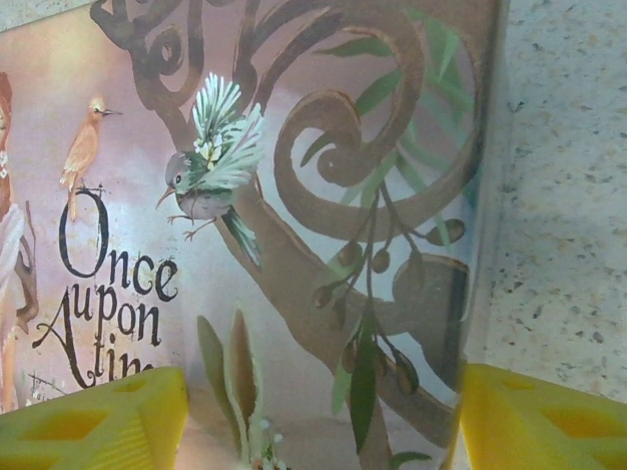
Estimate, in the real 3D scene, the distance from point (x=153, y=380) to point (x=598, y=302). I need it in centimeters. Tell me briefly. Just about 13.1cm.
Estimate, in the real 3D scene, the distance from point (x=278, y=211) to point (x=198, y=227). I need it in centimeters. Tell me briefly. Just about 2.2cm.
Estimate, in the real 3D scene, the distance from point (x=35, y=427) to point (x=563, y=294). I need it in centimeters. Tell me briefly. Just about 14.5cm.
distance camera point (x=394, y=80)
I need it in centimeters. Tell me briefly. Somewhere near 6.8cm.
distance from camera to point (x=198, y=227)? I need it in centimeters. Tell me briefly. Roughly 9.0cm from the viewpoint.
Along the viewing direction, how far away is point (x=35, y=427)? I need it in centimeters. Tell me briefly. 6.6cm.
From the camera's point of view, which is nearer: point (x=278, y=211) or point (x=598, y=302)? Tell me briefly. It's point (x=278, y=211).
